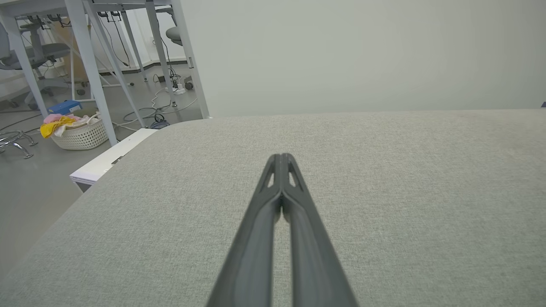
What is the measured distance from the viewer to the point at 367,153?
1.055 ft

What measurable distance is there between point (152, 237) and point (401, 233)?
0.904 ft

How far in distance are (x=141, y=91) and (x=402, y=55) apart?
2320 mm

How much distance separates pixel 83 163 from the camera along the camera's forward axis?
111.1cm

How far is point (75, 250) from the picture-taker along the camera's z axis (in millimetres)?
232

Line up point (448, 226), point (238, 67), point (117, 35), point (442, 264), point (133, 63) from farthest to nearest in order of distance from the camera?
1. point (133, 63)
2. point (117, 35)
3. point (238, 67)
4. point (448, 226)
5. point (442, 264)

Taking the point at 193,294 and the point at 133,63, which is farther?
the point at 133,63

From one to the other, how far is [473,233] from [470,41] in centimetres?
62.6

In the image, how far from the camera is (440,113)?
1.455ft

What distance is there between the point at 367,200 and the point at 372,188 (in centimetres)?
2.3

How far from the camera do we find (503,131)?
0.348 meters

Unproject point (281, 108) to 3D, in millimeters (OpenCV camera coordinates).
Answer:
(32, -136, 743)

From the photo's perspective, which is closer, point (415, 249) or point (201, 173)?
point (415, 249)

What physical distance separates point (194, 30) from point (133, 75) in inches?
98.91

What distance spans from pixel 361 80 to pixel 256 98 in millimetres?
351

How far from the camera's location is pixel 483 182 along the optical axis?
25.4 centimetres

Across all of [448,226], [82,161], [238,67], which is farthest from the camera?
[82,161]

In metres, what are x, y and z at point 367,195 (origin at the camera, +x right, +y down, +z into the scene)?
(0.118, 0.060, 0.256)

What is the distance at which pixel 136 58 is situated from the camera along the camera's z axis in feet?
7.780

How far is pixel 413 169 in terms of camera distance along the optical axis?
0.928 ft

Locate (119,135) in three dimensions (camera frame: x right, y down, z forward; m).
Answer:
(-0.989, -0.071, 1.315)

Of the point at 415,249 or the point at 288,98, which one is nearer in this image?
the point at 415,249

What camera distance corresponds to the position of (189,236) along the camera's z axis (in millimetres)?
235
